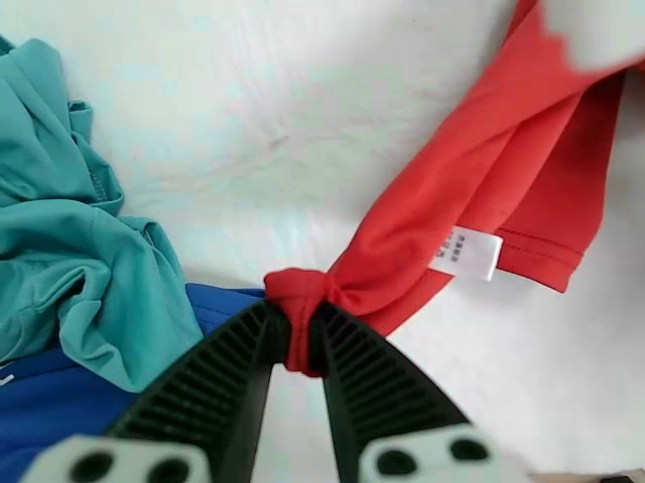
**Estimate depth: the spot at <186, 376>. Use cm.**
9.5 cm.

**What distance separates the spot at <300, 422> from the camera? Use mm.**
266 mm.

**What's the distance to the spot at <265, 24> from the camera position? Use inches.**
8.9 in.

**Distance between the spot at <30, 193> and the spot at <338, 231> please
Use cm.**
15.3 cm.

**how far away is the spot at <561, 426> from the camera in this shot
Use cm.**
24.1 cm.

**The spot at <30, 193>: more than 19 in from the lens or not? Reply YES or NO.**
NO.

